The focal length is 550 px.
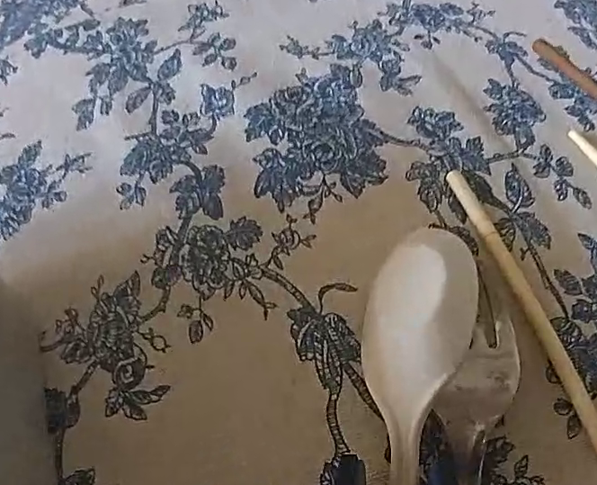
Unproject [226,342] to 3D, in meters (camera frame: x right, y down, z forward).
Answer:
(-0.021, 0.028, 0.155)

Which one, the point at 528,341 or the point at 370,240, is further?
the point at 370,240

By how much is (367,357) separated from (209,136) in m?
0.106

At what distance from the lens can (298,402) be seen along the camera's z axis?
14.3 centimetres

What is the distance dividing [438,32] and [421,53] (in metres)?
0.020

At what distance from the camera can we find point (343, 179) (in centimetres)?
18.5

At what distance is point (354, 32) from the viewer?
23.5cm

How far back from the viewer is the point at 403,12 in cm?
24.5

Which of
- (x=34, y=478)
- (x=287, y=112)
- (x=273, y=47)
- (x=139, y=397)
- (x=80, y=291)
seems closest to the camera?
(x=34, y=478)

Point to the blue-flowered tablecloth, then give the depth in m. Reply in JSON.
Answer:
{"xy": [238, 21], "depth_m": 0.245}

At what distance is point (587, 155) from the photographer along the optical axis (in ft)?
0.619

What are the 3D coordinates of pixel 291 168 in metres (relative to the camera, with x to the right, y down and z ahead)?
(-0.003, -0.025, 0.189)

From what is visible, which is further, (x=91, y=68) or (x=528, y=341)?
(x=91, y=68)

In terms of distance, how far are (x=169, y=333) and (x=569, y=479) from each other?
4.75 inches

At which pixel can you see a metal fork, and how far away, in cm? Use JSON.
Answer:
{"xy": [485, 372], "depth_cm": 12.7}

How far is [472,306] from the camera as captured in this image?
134 mm

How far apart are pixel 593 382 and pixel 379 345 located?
2.59 inches

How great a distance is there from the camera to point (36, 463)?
0.410 feet

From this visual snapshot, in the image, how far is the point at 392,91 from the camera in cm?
21.1
